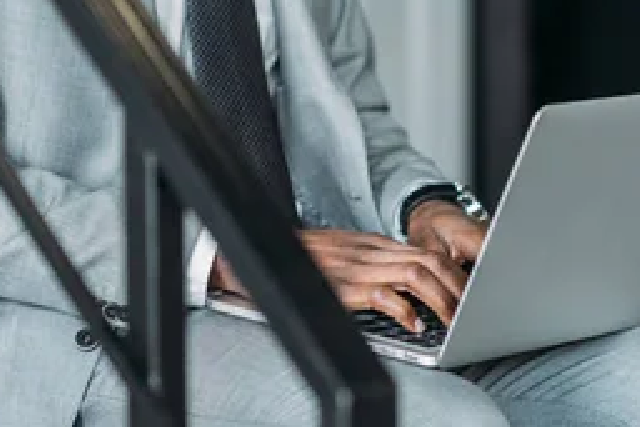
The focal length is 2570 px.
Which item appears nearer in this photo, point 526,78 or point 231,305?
point 231,305

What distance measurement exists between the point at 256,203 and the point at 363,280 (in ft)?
2.35

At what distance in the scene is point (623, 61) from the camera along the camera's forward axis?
467cm

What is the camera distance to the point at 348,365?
152 centimetres

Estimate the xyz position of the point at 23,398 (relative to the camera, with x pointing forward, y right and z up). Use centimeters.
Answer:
(235, -27, -17)

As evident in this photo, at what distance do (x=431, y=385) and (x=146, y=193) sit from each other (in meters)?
0.65

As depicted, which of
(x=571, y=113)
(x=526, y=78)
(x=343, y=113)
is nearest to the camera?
(x=571, y=113)

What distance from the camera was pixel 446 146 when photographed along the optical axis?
159 inches

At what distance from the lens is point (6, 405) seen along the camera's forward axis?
92.5 inches

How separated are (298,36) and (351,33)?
0.74ft

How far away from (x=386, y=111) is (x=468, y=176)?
120 cm

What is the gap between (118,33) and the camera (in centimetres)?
164

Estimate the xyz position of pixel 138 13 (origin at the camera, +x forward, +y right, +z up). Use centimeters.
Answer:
(168, -12, 13)

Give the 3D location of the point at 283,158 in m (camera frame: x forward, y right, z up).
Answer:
(2.58, -0.04, 0.06)

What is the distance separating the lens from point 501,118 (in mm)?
4010

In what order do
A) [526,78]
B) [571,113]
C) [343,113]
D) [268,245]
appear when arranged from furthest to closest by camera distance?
1. [526,78]
2. [343,113]
3. [571,113]
4. [268,245]

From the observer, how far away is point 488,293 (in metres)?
2.19

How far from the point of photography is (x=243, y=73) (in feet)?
8.34

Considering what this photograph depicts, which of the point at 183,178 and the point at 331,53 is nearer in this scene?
the point at 183,178

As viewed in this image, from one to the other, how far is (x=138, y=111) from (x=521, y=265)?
657mm

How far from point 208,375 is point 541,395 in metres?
0.36

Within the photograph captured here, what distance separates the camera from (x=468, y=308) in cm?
218

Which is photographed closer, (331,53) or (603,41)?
(331,53)
